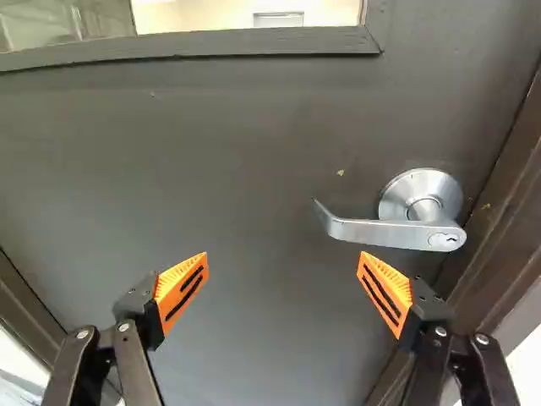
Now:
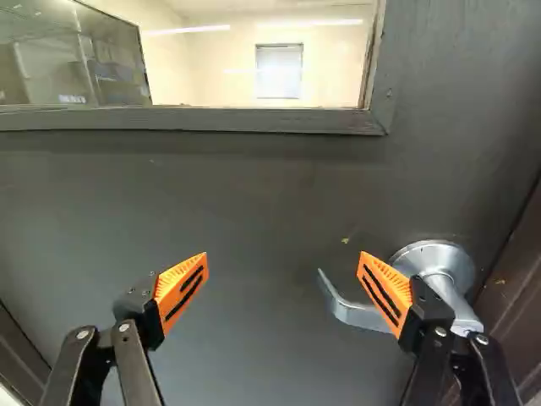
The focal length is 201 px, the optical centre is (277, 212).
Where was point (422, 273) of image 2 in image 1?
[410, 199]
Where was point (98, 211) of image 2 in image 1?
[98, 155]
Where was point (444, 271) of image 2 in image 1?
[432, 196]
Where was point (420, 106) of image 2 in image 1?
[414, 23]
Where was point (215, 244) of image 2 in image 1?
[215, 183]
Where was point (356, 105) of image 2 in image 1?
[352, 23]
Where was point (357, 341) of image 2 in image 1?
[350, 276]
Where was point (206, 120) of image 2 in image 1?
[203, 43]
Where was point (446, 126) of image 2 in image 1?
[439, 44]
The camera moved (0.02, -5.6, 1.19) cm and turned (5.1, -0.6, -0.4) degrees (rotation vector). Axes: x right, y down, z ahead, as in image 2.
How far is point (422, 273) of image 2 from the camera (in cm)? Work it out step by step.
Match in image 1: (410, 199)
Lens distortion: small
Corrected for the turn = (410, 199) rotated by (-5.1, 0.6, 0.4) degrees = (413, 218)
Parallax in y = 218 - 273 = -55 px
Pixels from centre = 218 - 212 = 6 px
Depth = (focal length × move down - pixels from centre × move ahead) / parallax = (201 × (-5.6) - 6 × 1.19) / (-55) = (-1125.6 - 7.14) / (-55) = -1132.74 / (-55) = 20.6 cm
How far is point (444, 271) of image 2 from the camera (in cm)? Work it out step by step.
Match in image 1: (432, 196)
Lens distortion: small
Corrected for the turn = (432, 196) rotated by (-5.1, 0.6, 0.4) degrees = (435, 215)
Parallax in y = 215 - 271 = -56 px
Pixels from centre = 215 - 212 = 3 px
Depth = (focal length × move down - pixels from centre × move ahead) / parallax = (201 × (-5.6) - 3 × 1.19) / (-56) = (-1125.6 - 3.57) / (-56) = -1129.17 / (-56) = 20.2 cm
